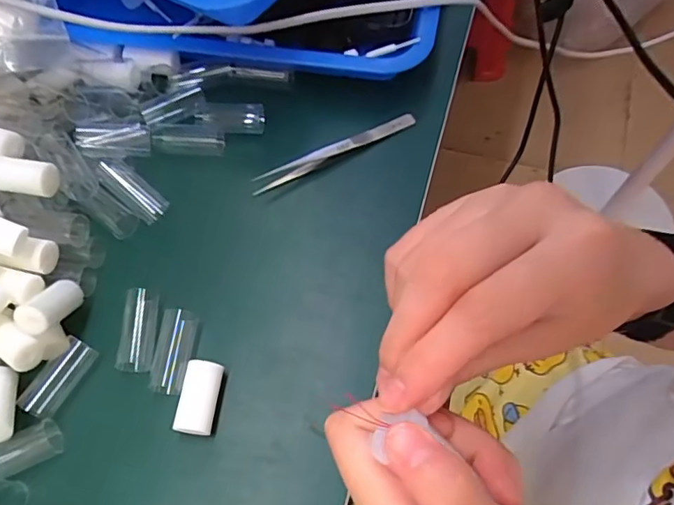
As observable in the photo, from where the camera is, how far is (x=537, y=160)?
1349 millimetres

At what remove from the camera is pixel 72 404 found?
302mm

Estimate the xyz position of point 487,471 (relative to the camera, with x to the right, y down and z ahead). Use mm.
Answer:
(53, 78, 183)

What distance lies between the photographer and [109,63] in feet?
1.302

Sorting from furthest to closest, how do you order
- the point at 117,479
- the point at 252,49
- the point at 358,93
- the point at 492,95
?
the point at 492,95 > the point at 358,93 > the point at 252,49 > the point at 117,479

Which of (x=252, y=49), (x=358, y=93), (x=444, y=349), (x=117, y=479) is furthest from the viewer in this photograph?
(x=358, y=93)

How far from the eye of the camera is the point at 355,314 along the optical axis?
0.335 metres

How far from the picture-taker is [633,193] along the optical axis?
43.77 inches

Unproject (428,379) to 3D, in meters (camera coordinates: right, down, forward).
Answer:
(0.029, 0.041, 0.166)

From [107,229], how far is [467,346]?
0.272 m

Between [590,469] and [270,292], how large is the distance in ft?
0.964

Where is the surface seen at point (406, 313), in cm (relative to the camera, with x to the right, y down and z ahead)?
(2.3, 2.0, 17.2)

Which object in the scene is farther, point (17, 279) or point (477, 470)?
point (17, 279)

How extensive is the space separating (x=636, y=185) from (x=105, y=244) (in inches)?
42.53

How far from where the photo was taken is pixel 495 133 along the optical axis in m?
1.418

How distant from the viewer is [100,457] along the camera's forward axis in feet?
0.952

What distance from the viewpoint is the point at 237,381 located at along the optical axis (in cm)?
31.2

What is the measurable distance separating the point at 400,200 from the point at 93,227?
8.43 inches

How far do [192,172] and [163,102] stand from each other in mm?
60

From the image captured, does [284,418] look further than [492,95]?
No

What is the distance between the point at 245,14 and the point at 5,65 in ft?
0.516

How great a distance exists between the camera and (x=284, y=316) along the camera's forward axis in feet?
1.088
